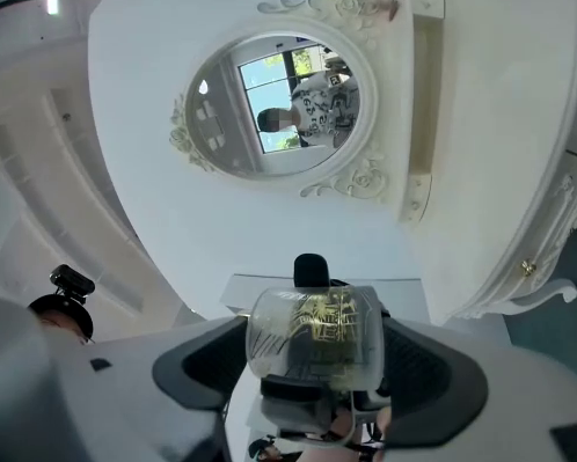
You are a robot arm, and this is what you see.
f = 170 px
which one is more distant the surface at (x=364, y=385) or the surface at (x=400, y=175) surface at (x=400, y=175)
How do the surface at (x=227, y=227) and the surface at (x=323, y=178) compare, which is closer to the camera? surface at (x=323, y=178)
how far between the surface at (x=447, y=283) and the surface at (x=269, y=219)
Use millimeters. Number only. 748
